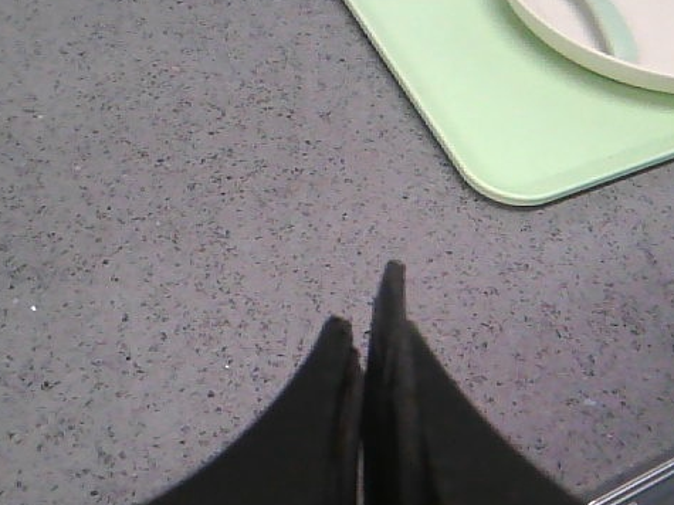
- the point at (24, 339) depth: 31 cm
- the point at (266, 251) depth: 34 cm
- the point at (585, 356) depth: 32 cm
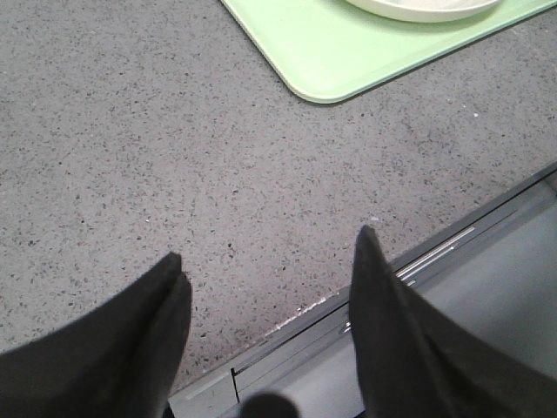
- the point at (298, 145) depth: 33 cm
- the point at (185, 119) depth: 34 cm
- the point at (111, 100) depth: 34 cm
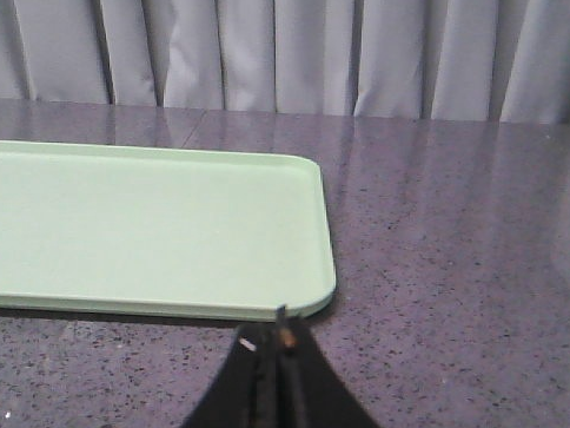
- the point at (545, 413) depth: 26 cm
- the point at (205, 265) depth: 35 cm
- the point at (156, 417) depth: 24 cm
